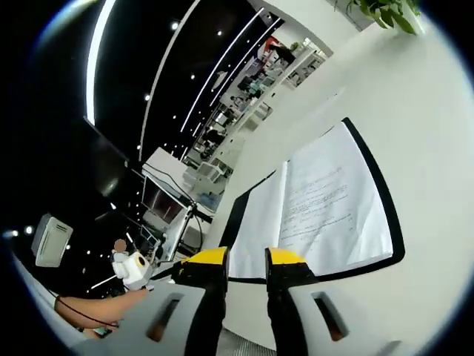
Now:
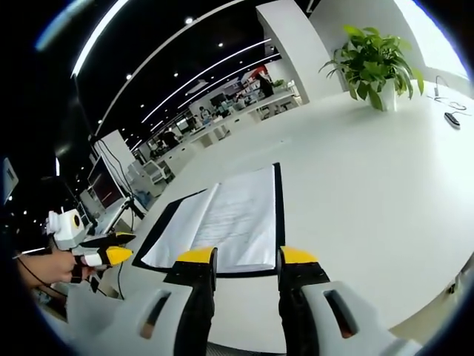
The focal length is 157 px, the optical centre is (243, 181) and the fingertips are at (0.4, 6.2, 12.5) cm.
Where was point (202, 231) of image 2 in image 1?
[287, 224]
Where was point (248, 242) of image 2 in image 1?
[355, 227]
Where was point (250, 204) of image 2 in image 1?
[339, 175]
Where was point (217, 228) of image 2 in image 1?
[306, 217]
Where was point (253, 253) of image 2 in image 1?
[367, 241]
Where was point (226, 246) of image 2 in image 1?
[325, 239]
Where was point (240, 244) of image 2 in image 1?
[344, 232]
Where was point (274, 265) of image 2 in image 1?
[392, 251]
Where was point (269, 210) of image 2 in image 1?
[366, 176]
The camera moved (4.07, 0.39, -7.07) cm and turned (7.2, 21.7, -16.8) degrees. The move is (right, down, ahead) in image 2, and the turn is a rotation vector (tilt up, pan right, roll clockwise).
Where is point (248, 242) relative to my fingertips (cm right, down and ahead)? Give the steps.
In image 1: (355, 227)
Lens distortion: too large to triangulate
Estimated depth ~ 24.1 cm
Right of the camera ~ 0.8 cm
Down from the camera ~ 9.9 cm
Offset = (right, down, depth) - fingertips = (0.8, 9.9, 24.1) - (0.4, 6.2, 12.5) = (0.4, 3.7, 11.6) cm
Would closing now pinch that exact spot? no
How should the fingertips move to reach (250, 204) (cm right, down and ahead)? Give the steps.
In image 1: (339, 175)
Lens distortion: too large to triangulate
Estimated depth ~ 33.4 cm
Right of the camera = (x - centre x) * depth / focal length = (250 - 243) * 33.4 / 157 = 1.5 cm
Down from the camera = (y - centre y) * depth / focal length = (204 - 181) * 33.4 / 157 = 4.9 cm
Offset = (right, down, depth) - fingertips = (1.5, 4.9, 33.4) - (0.4, 6.2, 12.5) = (1.1, -1.3, 20.9) cm
Would closing now pinch that exact spot? no
